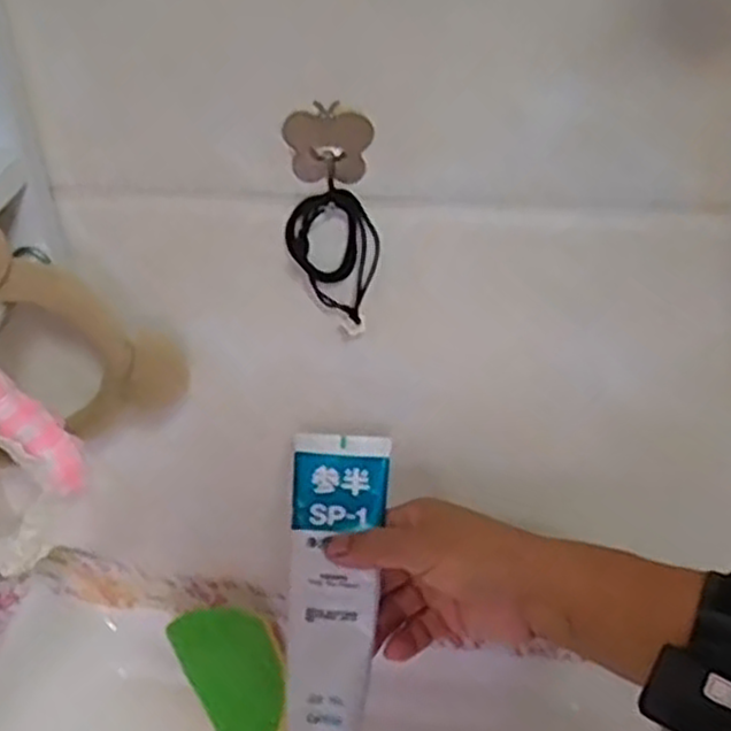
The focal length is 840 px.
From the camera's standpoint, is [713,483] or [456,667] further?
[456,667]

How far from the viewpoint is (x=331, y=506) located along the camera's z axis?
19.85 inches

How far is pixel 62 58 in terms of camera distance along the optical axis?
40.8 centimetres

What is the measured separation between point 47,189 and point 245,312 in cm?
13.0

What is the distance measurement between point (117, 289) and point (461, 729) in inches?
15.61

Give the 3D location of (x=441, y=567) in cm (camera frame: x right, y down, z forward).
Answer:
(4.1, 10.9, 47.1)

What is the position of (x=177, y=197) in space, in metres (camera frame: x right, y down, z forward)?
(-0.103, -0.092, 0.450)

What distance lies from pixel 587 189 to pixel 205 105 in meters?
0.195

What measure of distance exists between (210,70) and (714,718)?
1.236 ft

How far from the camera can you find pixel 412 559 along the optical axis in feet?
1.556

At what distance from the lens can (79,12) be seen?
1.291 feet

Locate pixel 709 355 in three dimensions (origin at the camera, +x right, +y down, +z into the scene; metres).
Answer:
(0.186, -0.006, 0.477)

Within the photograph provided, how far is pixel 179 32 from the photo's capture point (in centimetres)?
39.6

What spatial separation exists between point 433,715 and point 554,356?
11.70 inches

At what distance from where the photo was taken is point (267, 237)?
1.501 ft

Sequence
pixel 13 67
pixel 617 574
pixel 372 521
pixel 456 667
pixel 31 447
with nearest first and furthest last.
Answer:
pixel 31 447 < pixel 13 67 < pixel 617 574 < pixel 372 521 < pixel 456 667

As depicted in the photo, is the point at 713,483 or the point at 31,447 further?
the point at 713,483

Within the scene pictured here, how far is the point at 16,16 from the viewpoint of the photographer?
39.5cm

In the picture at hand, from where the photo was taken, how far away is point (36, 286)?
0.429 meters

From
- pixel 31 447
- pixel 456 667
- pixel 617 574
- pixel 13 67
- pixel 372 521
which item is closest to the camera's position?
pixel 31 447

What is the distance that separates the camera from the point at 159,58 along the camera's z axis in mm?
404

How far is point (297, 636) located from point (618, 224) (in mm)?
284

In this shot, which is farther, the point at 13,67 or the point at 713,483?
the point at 713,483
